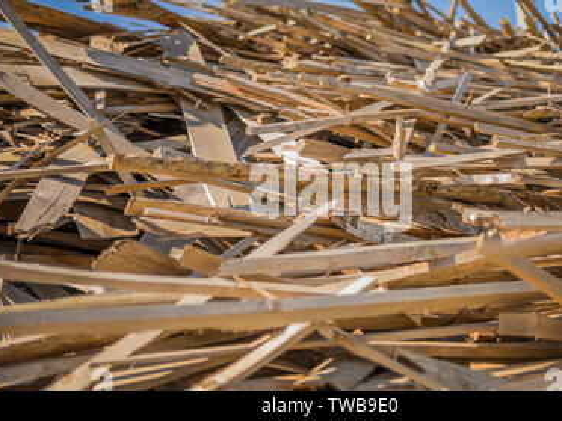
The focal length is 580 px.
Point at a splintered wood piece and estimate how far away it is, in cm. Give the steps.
Position in the image: (272, 346)
Edges: (195, 388), (375, 279)
Apparent span = sqrt((375 - 195)^2 + (388 - 279)^2) = 210 px
Real span ≈ 55.7 cm
Depth = focal length * real span / apparent span = 580 * 55.7 / 210 = 153.8 cm
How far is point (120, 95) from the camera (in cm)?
289.5
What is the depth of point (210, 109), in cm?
286.1
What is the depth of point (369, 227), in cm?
210.9
